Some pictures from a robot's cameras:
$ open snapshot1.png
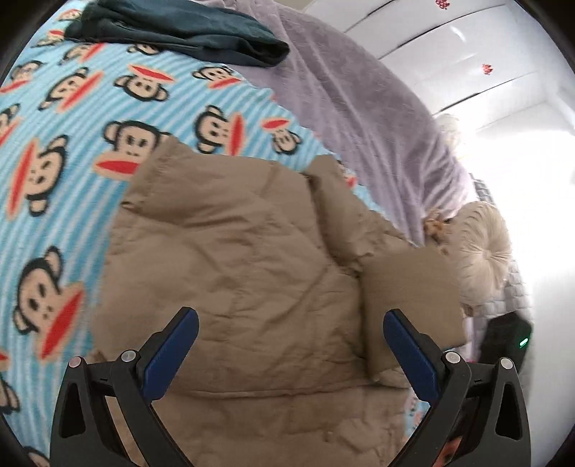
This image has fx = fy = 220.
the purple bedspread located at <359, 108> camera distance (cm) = 57
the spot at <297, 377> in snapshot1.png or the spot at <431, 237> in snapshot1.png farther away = spot at <431, 237> in snapshot1.png
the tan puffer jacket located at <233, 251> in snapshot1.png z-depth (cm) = 16
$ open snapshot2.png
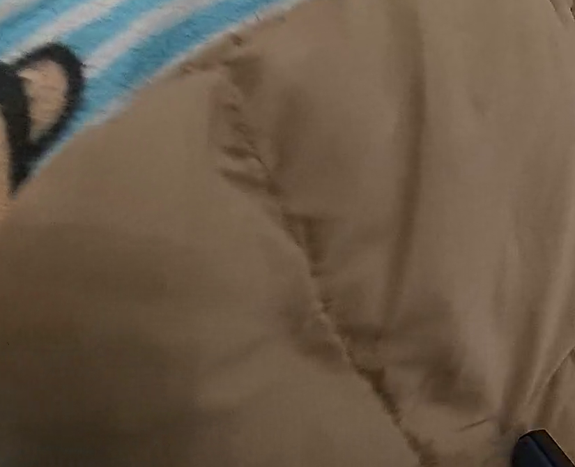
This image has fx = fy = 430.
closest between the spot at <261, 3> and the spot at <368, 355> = spot at <368, 355>
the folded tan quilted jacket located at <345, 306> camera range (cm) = 9
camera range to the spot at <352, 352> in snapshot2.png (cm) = 9
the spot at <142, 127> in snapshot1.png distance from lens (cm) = 17
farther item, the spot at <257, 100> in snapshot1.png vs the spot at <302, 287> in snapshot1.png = spot at <257, 100> in snapshot1.png
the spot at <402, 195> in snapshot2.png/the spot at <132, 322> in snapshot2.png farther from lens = spot at <402, 195> in snapshot2.png
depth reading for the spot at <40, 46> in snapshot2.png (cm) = 8
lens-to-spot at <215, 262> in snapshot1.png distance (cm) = 15
